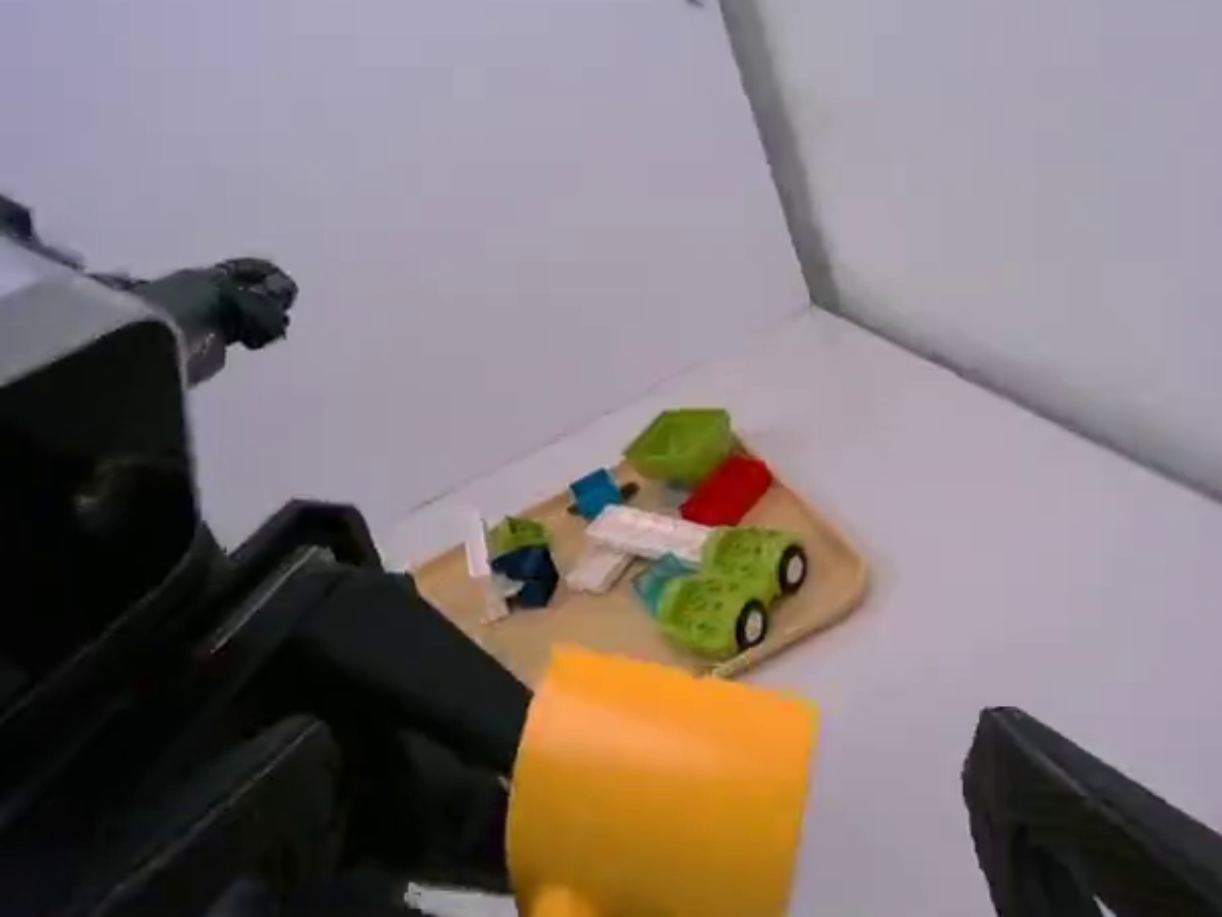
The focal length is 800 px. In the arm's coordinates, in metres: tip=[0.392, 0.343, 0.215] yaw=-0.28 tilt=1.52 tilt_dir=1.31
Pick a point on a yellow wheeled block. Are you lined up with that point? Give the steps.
Yellow wheeled block: at (658, 778)
Where the gripper would land, going straight down: (655, 756)
Error right in the picture ≈ 0.003 m
Error up in the picture ≈ -0.008 m
Picture right, in the arm's axes = (cos(yaw), sin(yaw)) = (cos(-0.28), sin(-0.28)) = (0.961, -0.276)
Picture up, in the arm's axes = (-sin(yaw), cos(yaw)) = (0.276, 0.961)
Move = error right · picture right + error up · picture up = 0.003 · (0.961, -0.276) + (-0.008) · (0.276, 0.961) = (0.001, -0.009) m
Target = tip + move = (0.392, 0.343) + (0.001, -0.009) = (0.393, 0.334) m
Distance to move = √(0.001² + (-0.009)²) = 0.009 m
Lined up (within 0.02 m)? 0.009 < 0.02, so yes
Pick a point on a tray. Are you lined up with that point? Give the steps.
Tray: at (603, 622)
Where the gripper would land, going straight down: (655, 756)
Error right in the picture ≈ -0.126 m
Error up in the picture ≈ 0.340 m
Picture right, in the arm's axes = (cos(yaw), sin(yaw)) = (cos(-0.28), sin(-0.28)) = (0.961, -0.276)
Picture up, in the arm's axes = (-sin(yaw), cos(yaw)) = (0.276, 0.961)
Move = error right · picture right + error up · picture up = -0.126 · (0.961, -0.276) + 0.340 · (0.276, 0.961) = (-0.027, 0.362) m
Target = tip + move = (0.392, 0.343) + (-0.027, 0.362) = (0.365, 0.705) m
Distance to move = √((-0.027)² + 0.362²) = 0.363 m
Lined up (within 0.02 m)? 0.363 ≥ 0.02, so no
